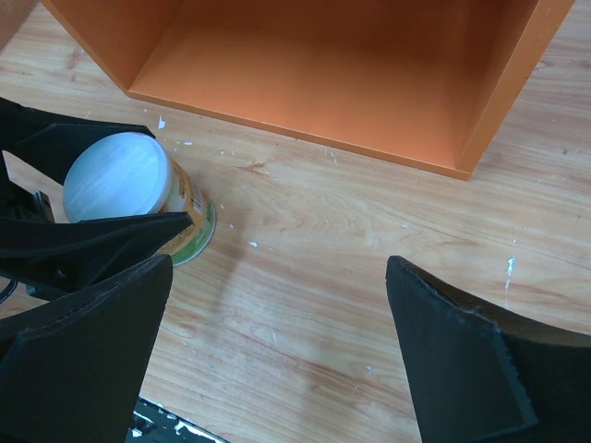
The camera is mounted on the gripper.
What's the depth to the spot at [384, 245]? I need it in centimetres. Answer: 27.4
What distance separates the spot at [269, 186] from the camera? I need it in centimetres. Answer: 31.0
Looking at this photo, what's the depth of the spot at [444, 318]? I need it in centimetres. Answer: 9.5
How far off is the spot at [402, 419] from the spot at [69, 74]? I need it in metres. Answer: 0.479
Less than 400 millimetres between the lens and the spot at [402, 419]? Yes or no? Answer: yes
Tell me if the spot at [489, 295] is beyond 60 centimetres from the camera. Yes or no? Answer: no
